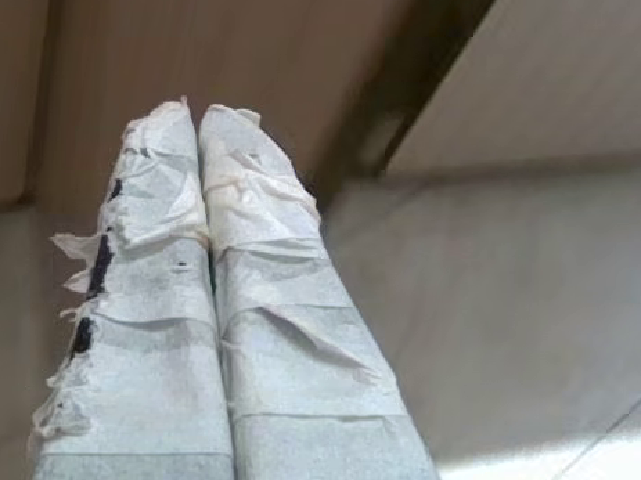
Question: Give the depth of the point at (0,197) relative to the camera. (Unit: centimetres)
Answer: 89.0 cm

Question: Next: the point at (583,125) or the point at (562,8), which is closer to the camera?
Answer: the point at (562,8)

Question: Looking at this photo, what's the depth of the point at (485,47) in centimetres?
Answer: 94.1 cm

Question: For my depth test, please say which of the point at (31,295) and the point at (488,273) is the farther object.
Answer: the point at (488,273)

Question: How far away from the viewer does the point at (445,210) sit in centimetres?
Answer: 116.4 cm

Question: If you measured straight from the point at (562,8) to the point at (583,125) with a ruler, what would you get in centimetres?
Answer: 24.4 cm

